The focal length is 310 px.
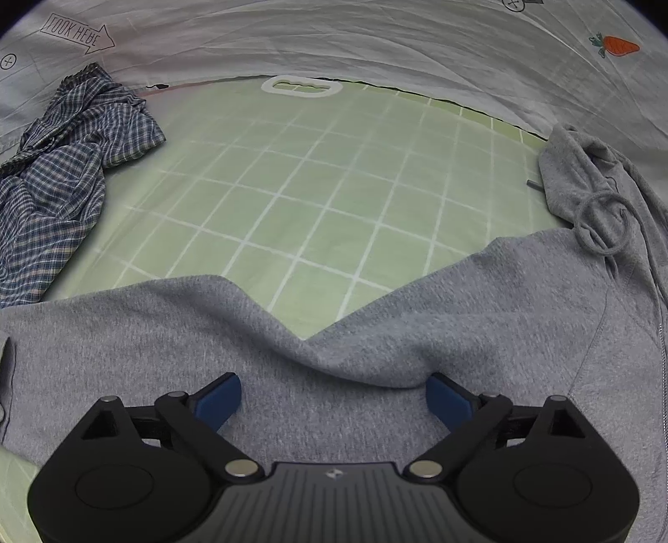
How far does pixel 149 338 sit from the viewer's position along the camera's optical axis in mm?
161

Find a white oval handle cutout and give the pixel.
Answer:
[301,86]

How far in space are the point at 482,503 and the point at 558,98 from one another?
0.443m

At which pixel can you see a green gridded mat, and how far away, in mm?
(317,196), 214 mm

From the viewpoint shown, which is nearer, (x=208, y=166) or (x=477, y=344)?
(x=477, y=344)

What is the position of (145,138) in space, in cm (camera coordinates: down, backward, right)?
(-16.5, -23.4, -18.5)

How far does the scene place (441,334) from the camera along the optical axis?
14.0 centimetres

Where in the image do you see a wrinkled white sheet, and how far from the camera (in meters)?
[334, 37], 0.281 meters

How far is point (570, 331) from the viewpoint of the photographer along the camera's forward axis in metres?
0.148

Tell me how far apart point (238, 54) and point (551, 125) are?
1.379 ft

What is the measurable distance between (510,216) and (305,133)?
0.620 ft

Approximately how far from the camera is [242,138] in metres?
0.250

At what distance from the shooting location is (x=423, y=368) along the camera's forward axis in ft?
0.456

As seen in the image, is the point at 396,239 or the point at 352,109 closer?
the point at 396,239

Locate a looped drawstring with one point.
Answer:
(603, 225)

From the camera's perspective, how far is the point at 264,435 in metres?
0.136

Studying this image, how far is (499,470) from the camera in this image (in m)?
0.055

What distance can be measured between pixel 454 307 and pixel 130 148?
1.039 ft

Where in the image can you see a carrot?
(619, 45)

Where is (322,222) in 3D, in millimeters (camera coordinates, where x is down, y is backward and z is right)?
(-56, -203, -7)

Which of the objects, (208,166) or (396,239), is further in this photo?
(208,166)

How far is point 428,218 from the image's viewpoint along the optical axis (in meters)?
0.206

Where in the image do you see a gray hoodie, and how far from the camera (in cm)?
(292, 342), 14.2 cm
